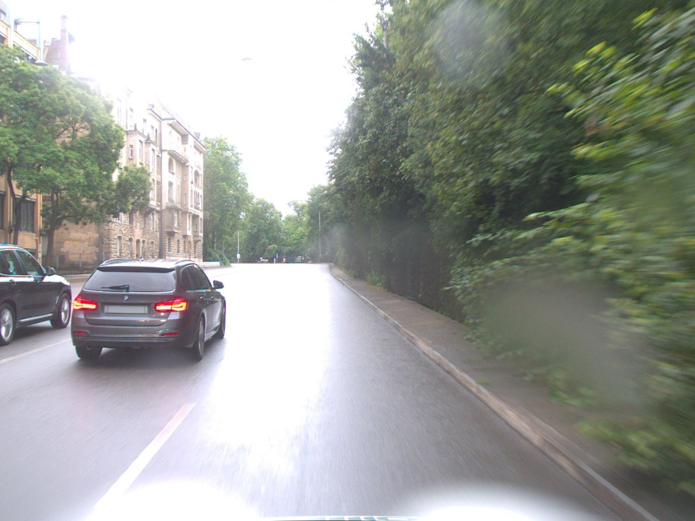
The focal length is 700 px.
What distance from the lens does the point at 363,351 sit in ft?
38.5

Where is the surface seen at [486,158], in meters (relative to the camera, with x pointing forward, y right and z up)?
(9.89, 1.95, 1.37)

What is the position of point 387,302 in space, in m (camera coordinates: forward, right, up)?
(21.07, 1.20, -1.21)

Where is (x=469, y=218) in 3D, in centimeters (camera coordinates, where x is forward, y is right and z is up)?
(1085, 187, 62)

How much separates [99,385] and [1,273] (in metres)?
4.77

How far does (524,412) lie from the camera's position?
6.48m

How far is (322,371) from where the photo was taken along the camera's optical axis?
9.49 metres

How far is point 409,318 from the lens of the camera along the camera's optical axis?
625 inches

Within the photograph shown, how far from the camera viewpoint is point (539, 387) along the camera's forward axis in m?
7.58

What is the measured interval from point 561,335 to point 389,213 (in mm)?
14684

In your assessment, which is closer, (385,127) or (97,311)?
(97,311)

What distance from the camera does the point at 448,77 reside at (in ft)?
33.6

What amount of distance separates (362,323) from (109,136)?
37562 mm

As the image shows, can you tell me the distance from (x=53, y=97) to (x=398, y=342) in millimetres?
46058

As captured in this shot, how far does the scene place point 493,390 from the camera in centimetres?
754

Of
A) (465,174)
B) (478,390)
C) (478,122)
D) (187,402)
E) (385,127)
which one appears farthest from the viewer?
(385,127)

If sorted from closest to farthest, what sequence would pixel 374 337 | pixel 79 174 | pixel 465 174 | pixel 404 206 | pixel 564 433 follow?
1. pixel 564 433
2. pixel 465 174
3. pixel 374 337
4. pixel 404 206
5. pixel 79 174

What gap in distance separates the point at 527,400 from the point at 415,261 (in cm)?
1444

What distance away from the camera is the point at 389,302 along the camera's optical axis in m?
21.2

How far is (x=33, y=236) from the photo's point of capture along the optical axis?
2384 inches

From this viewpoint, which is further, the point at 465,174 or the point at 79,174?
the point at 79,174

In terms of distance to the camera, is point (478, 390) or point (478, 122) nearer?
point (478, 390)

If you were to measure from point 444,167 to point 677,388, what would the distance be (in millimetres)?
6521
